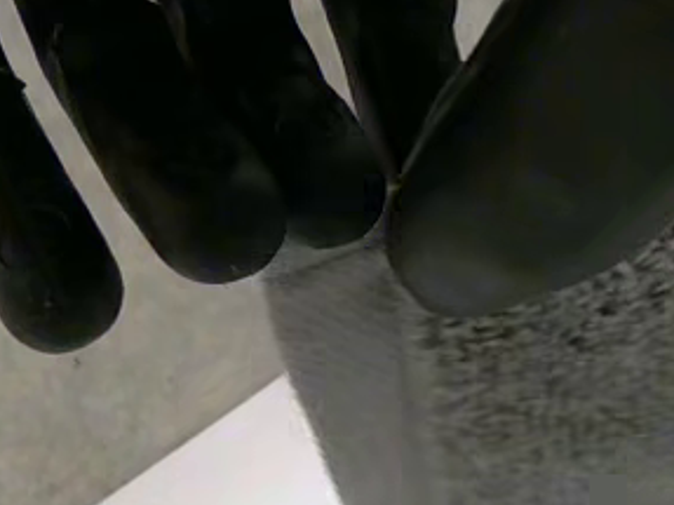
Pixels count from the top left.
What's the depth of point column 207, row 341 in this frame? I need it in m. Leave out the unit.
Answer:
0.733
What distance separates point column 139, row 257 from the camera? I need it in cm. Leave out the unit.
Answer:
70.9
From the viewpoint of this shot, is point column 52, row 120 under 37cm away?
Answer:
no
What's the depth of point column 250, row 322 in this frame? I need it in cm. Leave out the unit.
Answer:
74.8
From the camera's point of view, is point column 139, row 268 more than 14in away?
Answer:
yes
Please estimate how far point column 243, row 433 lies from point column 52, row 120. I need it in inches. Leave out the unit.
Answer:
10.5
